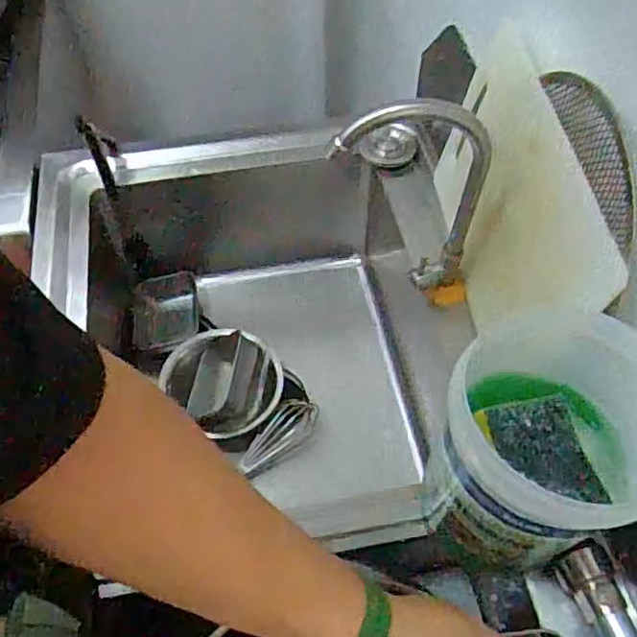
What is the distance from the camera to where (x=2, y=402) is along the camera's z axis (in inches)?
11.58

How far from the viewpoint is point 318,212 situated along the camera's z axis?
0.979 meters

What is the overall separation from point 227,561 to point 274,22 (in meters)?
1.280

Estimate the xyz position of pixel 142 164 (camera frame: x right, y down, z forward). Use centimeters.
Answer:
(-25.4, -22.2, 89.2)

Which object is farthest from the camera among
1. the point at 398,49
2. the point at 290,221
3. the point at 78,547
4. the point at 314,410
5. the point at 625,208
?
the point at 398,49

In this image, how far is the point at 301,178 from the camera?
2.998ft

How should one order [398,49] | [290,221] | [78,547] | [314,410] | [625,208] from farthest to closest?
[398,49] → [290,221] → [314,410] → [625,208] → [78,547]

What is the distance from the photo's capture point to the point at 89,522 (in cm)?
31.5

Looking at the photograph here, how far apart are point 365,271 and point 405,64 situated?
1.779 feet

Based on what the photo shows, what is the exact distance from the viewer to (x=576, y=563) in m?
0.534

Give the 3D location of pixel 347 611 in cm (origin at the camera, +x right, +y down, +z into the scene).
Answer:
(1.8, 18.0, 37.9)

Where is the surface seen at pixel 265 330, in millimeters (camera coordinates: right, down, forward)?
(-90, 20, 1048)

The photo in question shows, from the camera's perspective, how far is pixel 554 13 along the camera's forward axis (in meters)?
0.643

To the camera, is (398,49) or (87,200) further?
(398,49)

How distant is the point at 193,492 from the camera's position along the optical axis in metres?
0.340

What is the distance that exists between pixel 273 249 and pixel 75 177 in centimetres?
32.7

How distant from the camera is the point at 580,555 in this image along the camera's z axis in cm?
53.2

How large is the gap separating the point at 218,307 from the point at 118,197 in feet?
0.826

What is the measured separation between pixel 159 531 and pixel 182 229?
70.4 cm

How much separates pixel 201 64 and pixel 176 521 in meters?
1.414

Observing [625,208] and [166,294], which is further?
[166,294]

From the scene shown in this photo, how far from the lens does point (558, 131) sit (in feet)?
1.864
